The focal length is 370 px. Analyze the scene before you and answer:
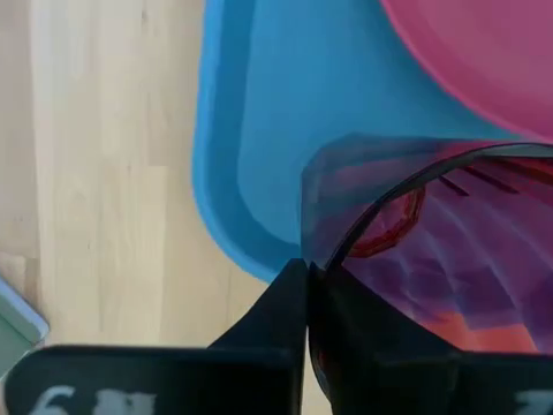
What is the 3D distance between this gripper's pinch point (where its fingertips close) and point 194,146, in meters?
0.12

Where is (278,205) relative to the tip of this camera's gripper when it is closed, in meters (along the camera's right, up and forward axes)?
(-0.008, 0.021, 0.117)

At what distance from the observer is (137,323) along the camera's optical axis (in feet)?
0.86

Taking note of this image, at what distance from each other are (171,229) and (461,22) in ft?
0.65

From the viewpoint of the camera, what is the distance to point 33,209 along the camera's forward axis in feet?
0.84

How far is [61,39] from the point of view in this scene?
22.6cm

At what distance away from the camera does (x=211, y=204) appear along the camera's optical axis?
21.1 cm

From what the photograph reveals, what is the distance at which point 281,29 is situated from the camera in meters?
0.20

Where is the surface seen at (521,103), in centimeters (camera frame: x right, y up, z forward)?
(11.3, 4.8, 17.3)

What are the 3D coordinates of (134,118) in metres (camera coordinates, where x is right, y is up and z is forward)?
(-0.088, 0.055, 0.230)

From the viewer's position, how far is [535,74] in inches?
7.02

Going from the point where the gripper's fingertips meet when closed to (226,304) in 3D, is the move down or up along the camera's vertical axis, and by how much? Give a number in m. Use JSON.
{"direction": "down", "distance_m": 0.045}

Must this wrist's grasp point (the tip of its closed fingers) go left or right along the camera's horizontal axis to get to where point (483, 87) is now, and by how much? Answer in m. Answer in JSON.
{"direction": "right", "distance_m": 0.086}

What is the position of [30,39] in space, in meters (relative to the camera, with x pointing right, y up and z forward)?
(-0.153, 0.104, 0.229)

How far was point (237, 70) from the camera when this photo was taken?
204 millimetres

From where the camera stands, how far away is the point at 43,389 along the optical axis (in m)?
0.04

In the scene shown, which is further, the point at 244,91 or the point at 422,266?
the point at 244,91

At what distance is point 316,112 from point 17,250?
0.23 m

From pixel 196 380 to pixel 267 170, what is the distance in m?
0.19

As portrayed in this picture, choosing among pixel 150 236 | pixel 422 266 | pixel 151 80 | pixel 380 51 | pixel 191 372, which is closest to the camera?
pixel 191 372

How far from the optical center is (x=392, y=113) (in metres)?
0.21

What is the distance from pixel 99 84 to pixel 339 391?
0.741 feet

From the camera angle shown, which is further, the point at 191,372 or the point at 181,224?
the point at 181,224

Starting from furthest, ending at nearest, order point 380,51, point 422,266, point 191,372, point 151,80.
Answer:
point 151,80 → point 380,51 → point 422,266 → point 191,372

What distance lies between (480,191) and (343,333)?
0.10m

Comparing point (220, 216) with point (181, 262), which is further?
point (181, 262)
